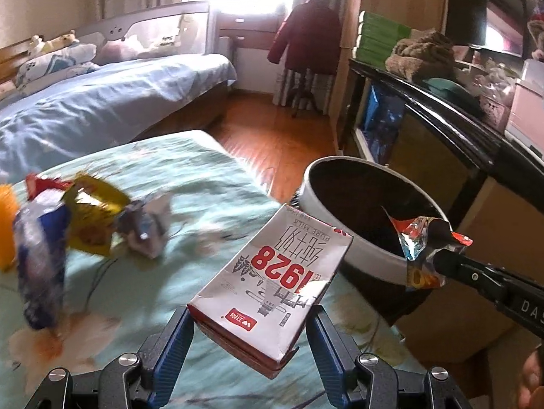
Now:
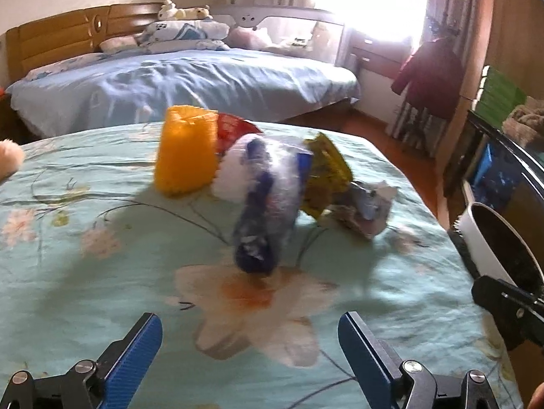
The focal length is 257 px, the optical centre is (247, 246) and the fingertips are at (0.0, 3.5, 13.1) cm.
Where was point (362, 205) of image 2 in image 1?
[140, 226]
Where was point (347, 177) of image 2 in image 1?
[121, 202]
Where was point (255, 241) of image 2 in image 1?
[30, 306]
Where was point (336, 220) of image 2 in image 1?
[126, 247]
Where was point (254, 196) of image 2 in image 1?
[19, 269]
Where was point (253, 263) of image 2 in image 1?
[33, 324]
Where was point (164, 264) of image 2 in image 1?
[3, 334]
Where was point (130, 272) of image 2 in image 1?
out of view
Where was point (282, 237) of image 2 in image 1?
[49, 295]
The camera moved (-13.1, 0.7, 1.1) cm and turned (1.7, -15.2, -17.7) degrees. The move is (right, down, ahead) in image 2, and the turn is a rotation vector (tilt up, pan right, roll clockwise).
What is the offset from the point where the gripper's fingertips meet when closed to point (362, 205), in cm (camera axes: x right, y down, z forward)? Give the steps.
In image 1: (140, 226)
Lens distortion: too large to triangulate
Depth by eye ≈ 21.0 cm
Right of the camera ≈ 10.2 cm
Down from the camera ≈ -3.6 cm
From the fingertips = (right, down, depth) - fingertips = (10.2, -3.6, 21.0) - (0.0, 3.5, 13.1) = (10.2, -7.1, 7.9) cm
Between the fingers? no
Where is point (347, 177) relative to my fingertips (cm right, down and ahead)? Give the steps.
In image 1: (121, 202)
Lens distortion: too large to triangulate
Depth by eye ≈ 21.9 cm
Right of the camera ≈ 9.3 cm
Down from the camera ≈ -6.4 cm
From the fingertips = (right, down, depth) - fingertips = (9.3, -6.4, 21.9) - (0.0, 3.5, 13.1) = (9.3, -9.9, 8.8) cm
Between the fingers? no
